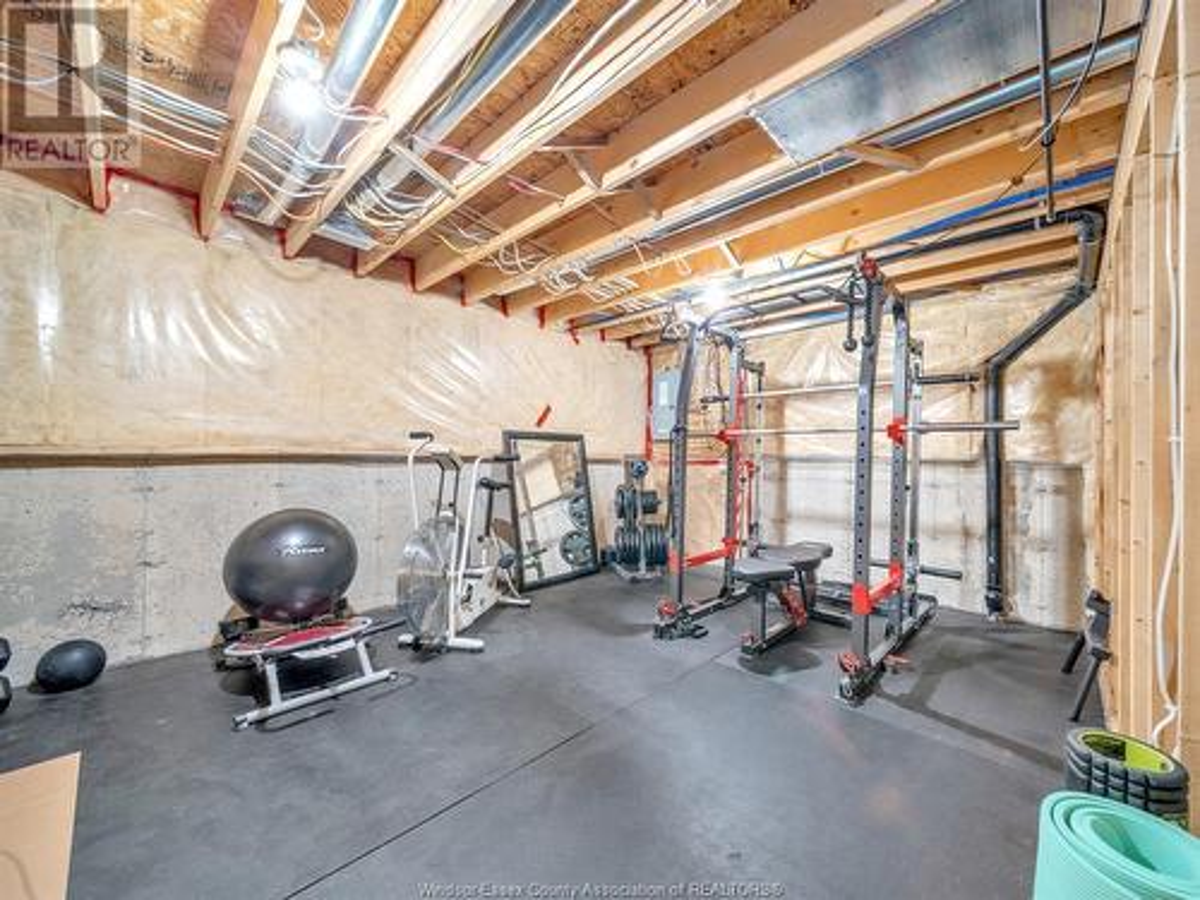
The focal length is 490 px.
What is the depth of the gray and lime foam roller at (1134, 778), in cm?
115.0
